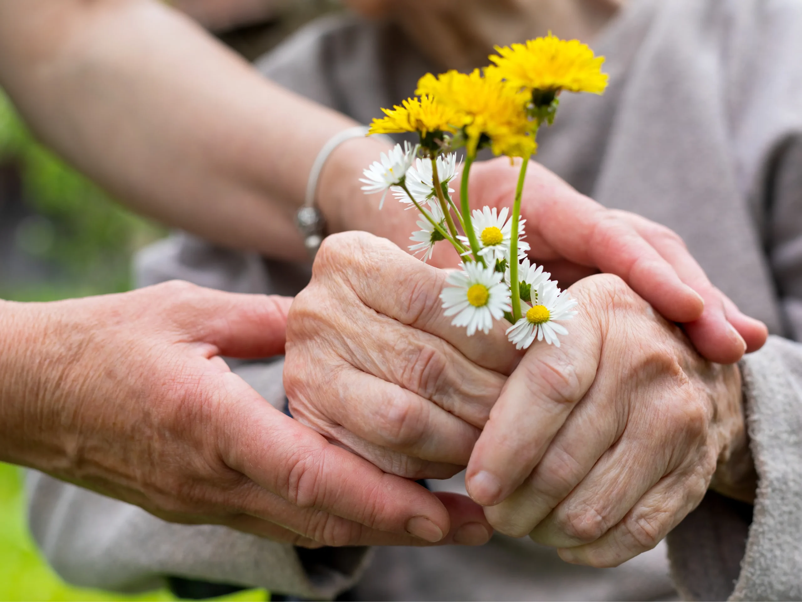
measured distance the silver bracelet at (309, 208) to pixel (606, 107) (cm)	15.2
camera proximity the silver bracelet vs pixel (49, 461)	pixel (49, 461)
camera depth of pixel (364, 150) (cm)	35.7
pixel (606, 107) camera distance (cm)	41.6
est. distance pixel (364, 150) to pixel (171, 145) (cm)	10.9
